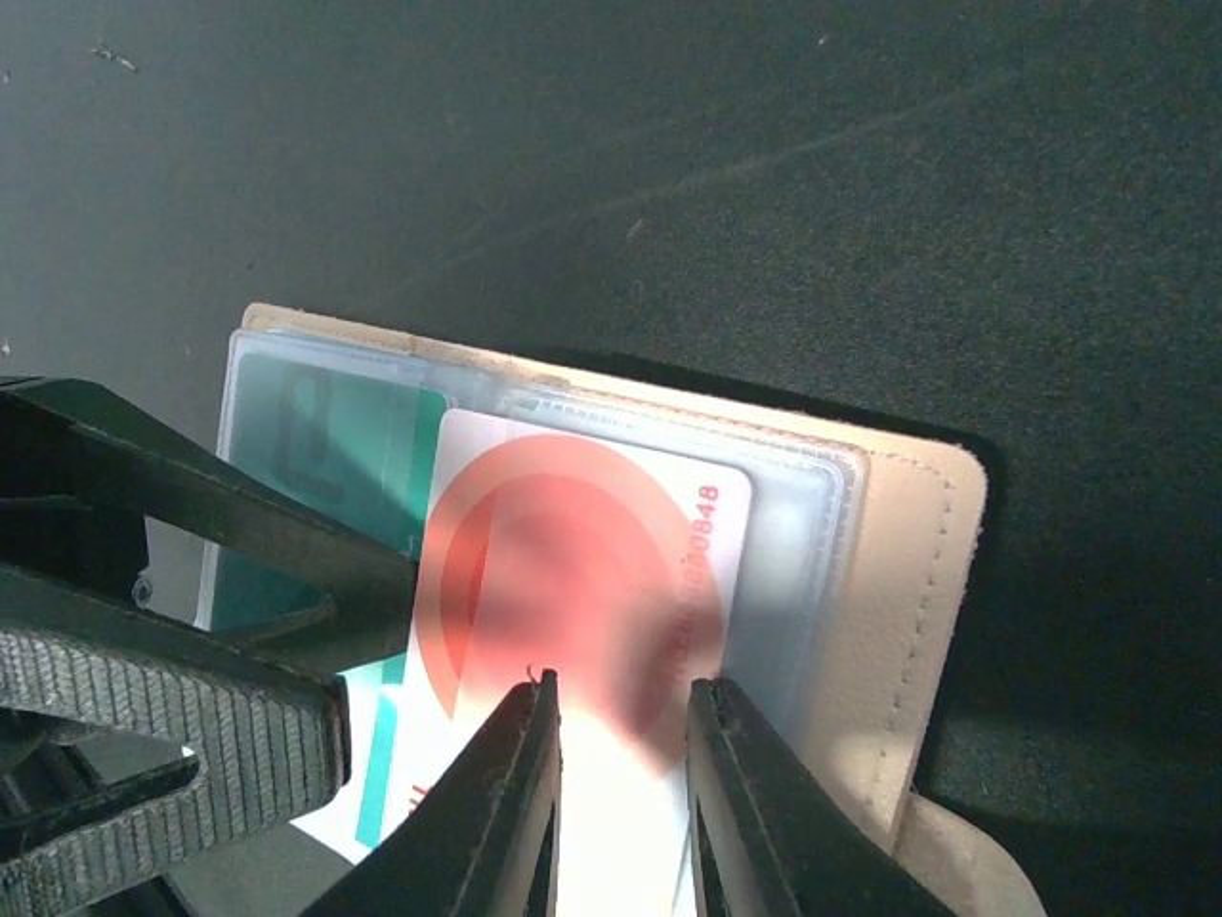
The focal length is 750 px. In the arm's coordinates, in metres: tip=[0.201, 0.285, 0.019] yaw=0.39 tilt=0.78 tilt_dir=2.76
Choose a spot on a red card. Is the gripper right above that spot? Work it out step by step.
Red card: at (573, 574)
Going straight down, the gripper lands at: (646, 712)
Offset right in the image ≈ -0.011 m
Offset up in the image ≈ 0.018 m
Image right, in the arm's axes = (cos(yaw), sin(yaw)) = (cos(0.39), sin(0.39)) = (0.925, 0.380)
Image up, in the arm's axes = (-sin(yaw), cos(yaw)) = (-0.380, 0.925)
Move = offset right × image right + offset up × image up = -0.011 × (0.925, 0.380) + 0.018 × (-0.380, 0.925) = (-0.017, 0.012) m
Goal = tip + move = (0.201, 0.285) + (-0.017, 0.012) = (0.184, 0.297) m
Distance to move = √((-0.017)² + 0.012²) = 0.021 m
Lined up (within 0.02 m)? 0.021 ≥ 0.02, so no
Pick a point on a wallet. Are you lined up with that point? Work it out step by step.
Wallet: at (917, 574)
Going straight down, the gripper lands at: (646, 712)
Offset right in the image ≈ 0.035 m
Offset up in the image ≈ 0.019 m
Image right, in the arm's axes = (cos(yaw), sin(yaw)) = (cos(0.39), sin(0.39)) = (0.925, 0.380)
Image up, in the arm's axes = (-sin(yaw), cos(yaw)) = (-0.380, 0.925)
Move = offset right × image right + offset up × image up = 0.035 × (0.925, 0.380) + 0.019 × (-0.380, 0.925) = (0.025, 0.031) m
Goal = tip + move = (0.201, 0.285) + (0.025, 0.031) = (0.226, 0.316) m
Distance to move = √(0.025² + 0.031²) = 0.040 m
Lined up (within 0.02 m)? 0.040 ≥ 0.02, so no
